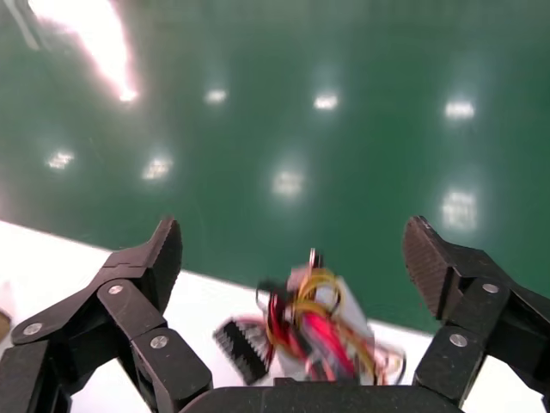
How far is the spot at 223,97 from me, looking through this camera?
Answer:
90.9 cm
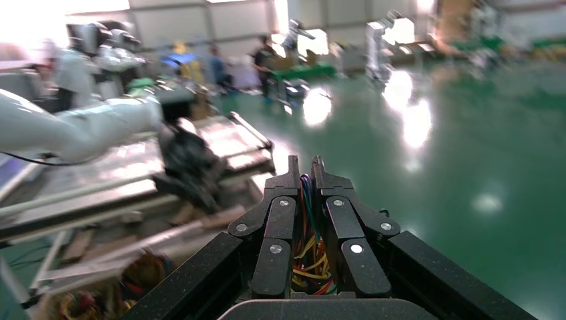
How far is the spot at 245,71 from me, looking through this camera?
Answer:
588.1 cm
